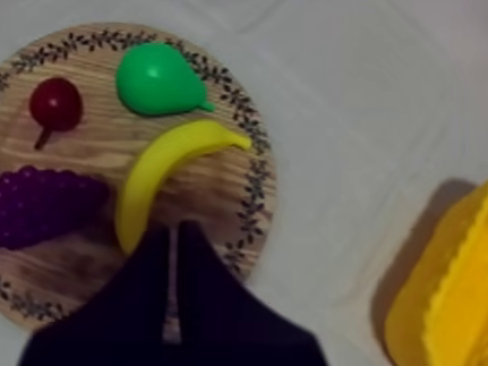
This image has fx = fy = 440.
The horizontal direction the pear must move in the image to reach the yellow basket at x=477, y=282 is right.
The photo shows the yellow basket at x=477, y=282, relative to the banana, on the right.
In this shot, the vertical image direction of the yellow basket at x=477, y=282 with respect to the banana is down.
